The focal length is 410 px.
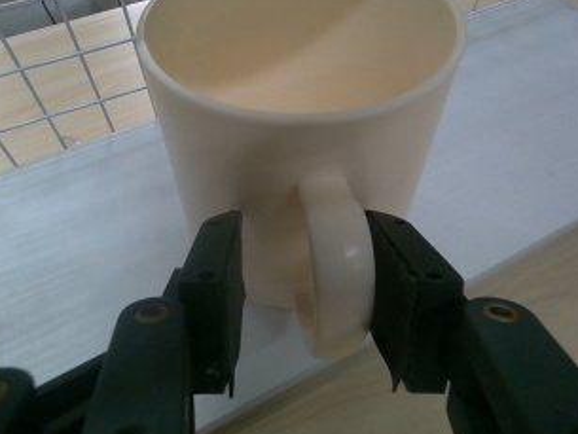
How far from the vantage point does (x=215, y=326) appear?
7.2 cm

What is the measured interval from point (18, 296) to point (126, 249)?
0.147ft

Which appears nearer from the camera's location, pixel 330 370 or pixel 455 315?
pixel 455 315

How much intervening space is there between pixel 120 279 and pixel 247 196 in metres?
0.091

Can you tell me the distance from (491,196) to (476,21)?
154mm

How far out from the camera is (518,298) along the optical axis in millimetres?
177

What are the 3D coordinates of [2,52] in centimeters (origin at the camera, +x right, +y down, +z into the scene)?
(-20.6, -11.9, 28.3)

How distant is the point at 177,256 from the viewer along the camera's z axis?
169mm

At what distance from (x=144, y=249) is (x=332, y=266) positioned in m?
0.114

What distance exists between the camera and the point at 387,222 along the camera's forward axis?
0.092 metres

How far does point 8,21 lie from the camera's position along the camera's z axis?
1.373 m

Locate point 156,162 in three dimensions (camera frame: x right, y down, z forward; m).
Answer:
(-0.066, -0.027, 0.200)

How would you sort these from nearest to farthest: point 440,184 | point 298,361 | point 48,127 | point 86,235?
point 298,361 < point 86,235 < point 440,184 < point 48,127

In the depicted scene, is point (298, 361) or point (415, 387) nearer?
point (415, 387)

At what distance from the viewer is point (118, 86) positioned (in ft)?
0.847

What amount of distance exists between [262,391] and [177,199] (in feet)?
0.304

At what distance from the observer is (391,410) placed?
0.150m

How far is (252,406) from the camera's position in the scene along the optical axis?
0.460 ft

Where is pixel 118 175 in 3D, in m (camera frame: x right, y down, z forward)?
(-0.083, -0.020, 0.195)

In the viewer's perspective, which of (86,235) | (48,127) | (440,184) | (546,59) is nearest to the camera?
(86,235)

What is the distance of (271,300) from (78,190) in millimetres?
110

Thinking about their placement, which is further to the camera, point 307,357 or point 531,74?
point 531,74

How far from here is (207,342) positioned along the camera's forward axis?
0.073 m
